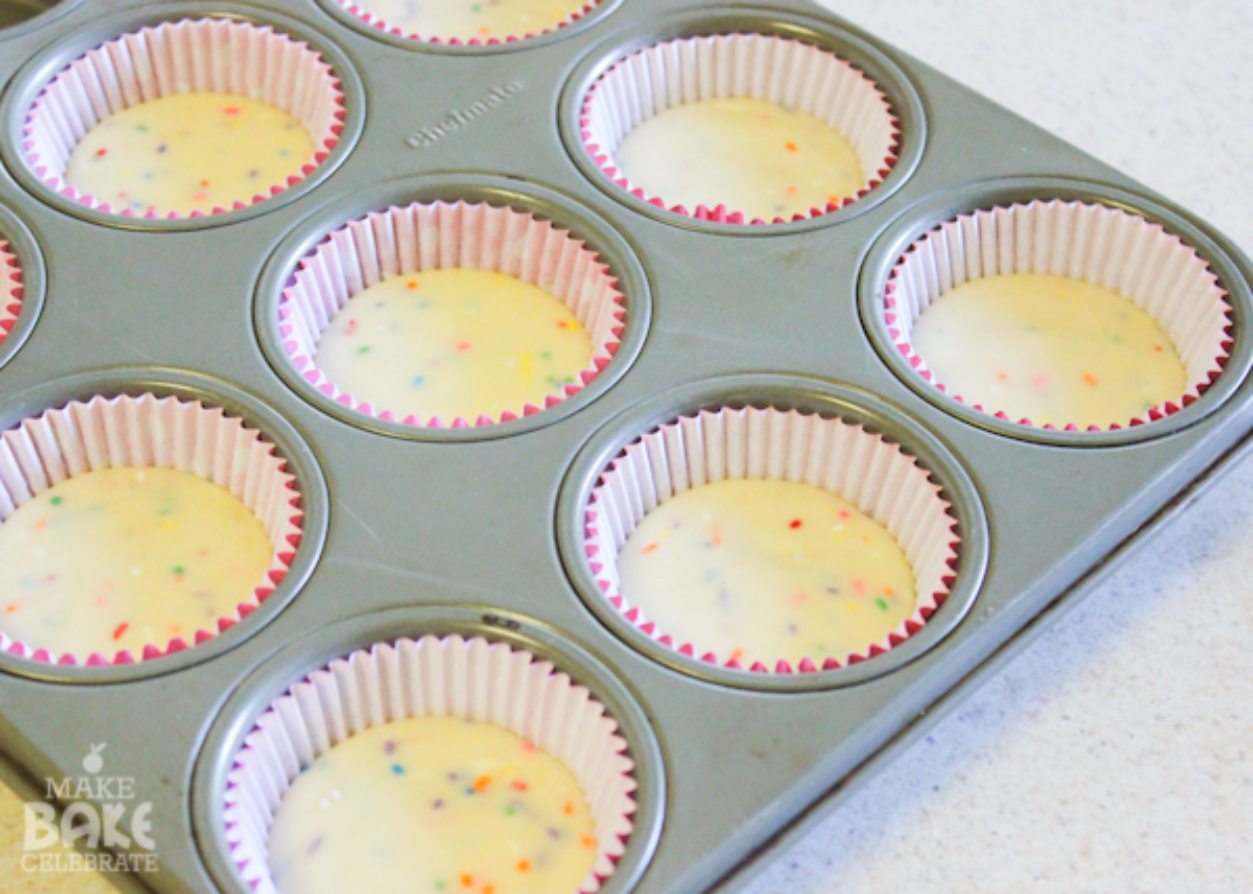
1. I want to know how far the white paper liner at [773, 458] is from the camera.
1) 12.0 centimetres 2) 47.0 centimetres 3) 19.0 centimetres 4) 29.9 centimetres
2
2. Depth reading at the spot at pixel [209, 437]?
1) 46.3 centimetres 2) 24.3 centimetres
1
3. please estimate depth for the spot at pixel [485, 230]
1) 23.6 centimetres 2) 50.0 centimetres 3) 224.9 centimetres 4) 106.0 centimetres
2
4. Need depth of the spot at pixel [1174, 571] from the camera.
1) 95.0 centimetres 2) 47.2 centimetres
2
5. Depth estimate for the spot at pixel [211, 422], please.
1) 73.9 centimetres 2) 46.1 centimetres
2
